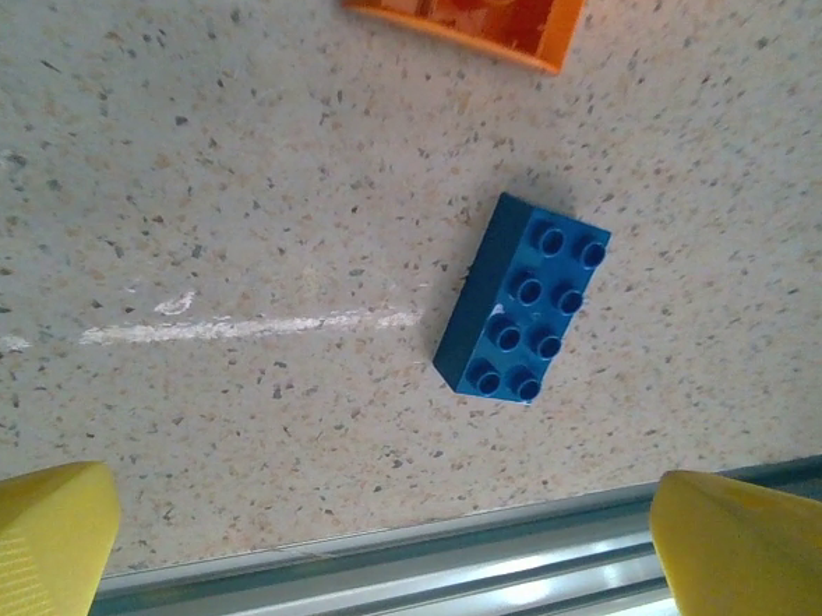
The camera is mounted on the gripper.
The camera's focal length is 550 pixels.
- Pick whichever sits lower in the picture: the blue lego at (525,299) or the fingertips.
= the fingertips
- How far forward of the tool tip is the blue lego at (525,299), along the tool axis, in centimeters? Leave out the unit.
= 8.0
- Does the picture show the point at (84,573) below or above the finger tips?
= below
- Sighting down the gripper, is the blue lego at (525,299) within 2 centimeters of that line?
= nope
